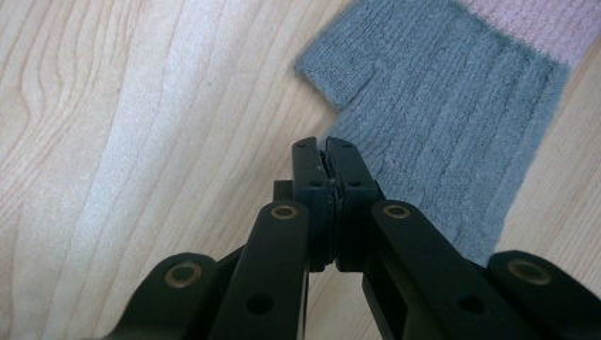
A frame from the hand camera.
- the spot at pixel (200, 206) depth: 12.6 cm
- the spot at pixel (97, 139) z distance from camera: 12.4 cm
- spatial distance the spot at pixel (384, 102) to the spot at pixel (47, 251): 15.0 cm
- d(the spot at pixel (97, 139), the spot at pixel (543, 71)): 18.9 cm
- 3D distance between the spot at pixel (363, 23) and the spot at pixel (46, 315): 17.5 cm
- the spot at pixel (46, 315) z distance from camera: 12.2 cm
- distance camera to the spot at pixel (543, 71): 13.0 cm
